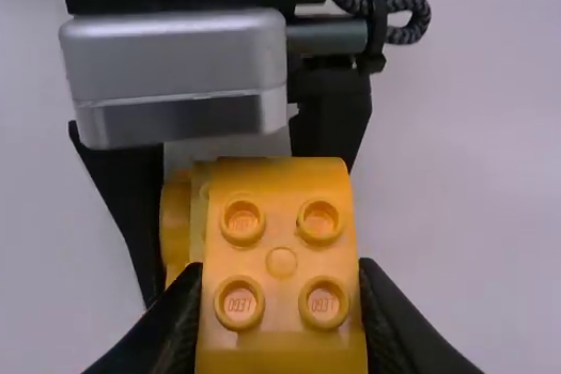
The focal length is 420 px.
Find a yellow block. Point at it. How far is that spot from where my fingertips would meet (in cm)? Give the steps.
Where the fingertips would meet: pixel (283, 284), depth ≈ 9.5 cm
Yellow block: pixel (280, 299), depth ≈ 8.2 cm
Ahead = object depth - fingertip depth = 8.2 - 9.5 = -1.3 cm
Right of the fingertips ≈ -0.1 cm
Down from the fingertips ≈ -0.2 cm
Straight-line distance = sqrt(ahead^2 + right^2 + down^2) = sqrt((-1.3)^2 + (-0.1)^2 + (-0.2)^2) = 1.3 cm
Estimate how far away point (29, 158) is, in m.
0.204
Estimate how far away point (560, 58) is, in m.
0.284
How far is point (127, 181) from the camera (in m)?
0.139
